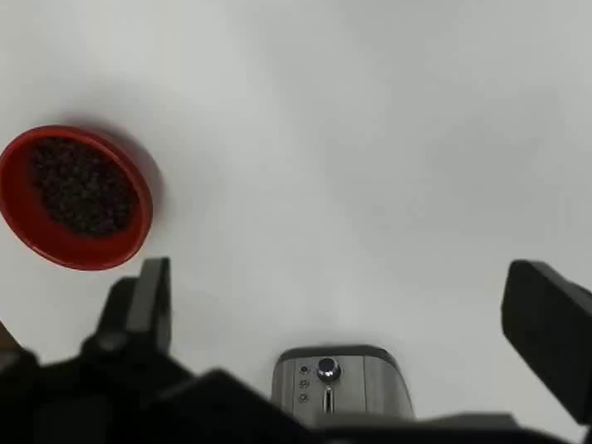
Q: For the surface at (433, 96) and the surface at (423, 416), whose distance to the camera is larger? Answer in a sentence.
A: I'd go with the surface at (423, 416).
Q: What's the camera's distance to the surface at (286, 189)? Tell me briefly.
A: Maybe 63.1 cm.
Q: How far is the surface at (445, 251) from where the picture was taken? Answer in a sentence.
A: I'd estimate 65.7 cm.
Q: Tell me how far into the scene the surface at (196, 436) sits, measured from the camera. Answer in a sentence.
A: The surface at (196, 436) sits about 8.6 cm away.
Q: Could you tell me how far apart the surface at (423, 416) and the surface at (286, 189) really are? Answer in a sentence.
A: The distance is about 38.2 cm.
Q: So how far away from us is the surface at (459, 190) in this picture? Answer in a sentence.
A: It's 61.1 cm away.
